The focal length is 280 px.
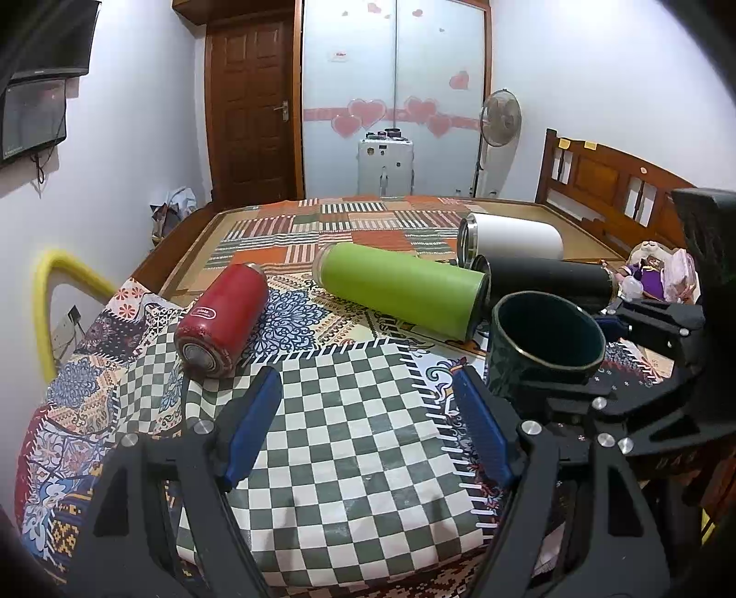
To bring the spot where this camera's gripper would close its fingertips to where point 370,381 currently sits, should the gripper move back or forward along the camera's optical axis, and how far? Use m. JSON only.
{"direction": "forward", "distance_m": 0.088}

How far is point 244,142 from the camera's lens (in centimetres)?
216.9

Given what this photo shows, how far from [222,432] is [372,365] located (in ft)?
0.562

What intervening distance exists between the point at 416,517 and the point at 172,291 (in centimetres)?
78.9

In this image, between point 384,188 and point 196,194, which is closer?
point 384,188

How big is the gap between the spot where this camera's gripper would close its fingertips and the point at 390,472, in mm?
80

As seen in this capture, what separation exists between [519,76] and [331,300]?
2.218 meters

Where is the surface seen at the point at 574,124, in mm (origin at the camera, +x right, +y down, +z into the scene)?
(1183, -987, 1074)

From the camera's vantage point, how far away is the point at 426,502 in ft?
0.435

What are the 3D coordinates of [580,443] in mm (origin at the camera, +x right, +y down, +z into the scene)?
(66, 46, 61)

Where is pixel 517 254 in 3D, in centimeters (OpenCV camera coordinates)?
(17.5, -4.9, 29.9)

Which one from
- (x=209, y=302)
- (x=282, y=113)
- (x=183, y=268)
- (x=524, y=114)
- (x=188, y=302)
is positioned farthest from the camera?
(x=282, y=113)

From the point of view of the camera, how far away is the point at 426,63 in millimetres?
1580

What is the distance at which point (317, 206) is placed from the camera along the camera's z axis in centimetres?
121.5

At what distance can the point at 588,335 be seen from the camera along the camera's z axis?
136 millimetres

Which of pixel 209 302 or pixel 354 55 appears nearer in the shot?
pixel 209 302

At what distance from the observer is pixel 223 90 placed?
71.95 inches

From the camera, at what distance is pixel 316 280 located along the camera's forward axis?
0.308 metres

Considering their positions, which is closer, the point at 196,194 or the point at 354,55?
the point at 354,55

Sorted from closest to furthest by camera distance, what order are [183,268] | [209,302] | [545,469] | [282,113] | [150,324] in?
[545,469] → [209,302] → [150,324] → [183,268] → [282,113]

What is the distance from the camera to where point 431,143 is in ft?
6.483

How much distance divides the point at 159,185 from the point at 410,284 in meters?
2.071

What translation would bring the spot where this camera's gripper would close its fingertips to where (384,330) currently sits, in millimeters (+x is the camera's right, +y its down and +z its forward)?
(16, -1, 142)

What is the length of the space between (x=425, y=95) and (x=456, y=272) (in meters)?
2.160

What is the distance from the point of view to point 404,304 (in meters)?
0.251

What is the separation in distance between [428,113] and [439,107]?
0.114m

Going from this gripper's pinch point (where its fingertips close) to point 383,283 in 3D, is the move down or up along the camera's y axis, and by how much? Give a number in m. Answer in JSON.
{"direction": "up", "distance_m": 0.046}
